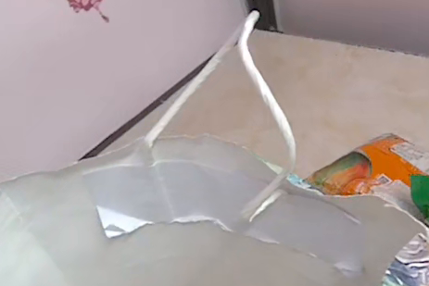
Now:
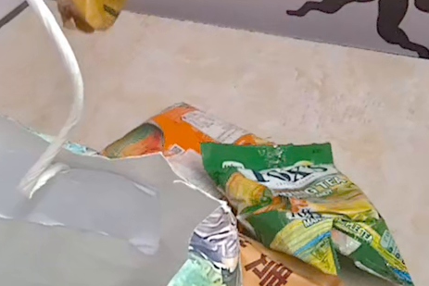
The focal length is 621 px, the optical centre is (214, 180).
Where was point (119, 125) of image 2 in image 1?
[326, 152]
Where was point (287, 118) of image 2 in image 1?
out of view
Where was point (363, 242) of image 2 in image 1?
out of view
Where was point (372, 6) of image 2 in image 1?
out of view
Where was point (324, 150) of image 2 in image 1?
out of view
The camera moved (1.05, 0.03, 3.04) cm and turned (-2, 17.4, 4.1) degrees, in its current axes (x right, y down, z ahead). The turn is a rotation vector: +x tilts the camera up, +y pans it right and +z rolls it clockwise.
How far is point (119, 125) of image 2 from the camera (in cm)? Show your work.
Match in image 1: (326, 152)
Lens distortion: small
With the camera's turn undone = (326, 152) rotated by (2, -17.4, -4.1) degrees = (133, 129)
Shift in x = 133 - 119 = 14 px
Pixels from centre = 133 - 214 = -81 px
Depth = (focal length * move right - pixels from centre * move ahead) / shift = (621 * 1.05 - (-81) * 3.04) / 14 = (652.05 - (-246.24)) / 14 = 898.29 / 14 = 64.2 cm
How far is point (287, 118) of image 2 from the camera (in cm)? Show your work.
Match in image 1: out of view, so can't triangulate
Depth by eye: about 63.2 cm
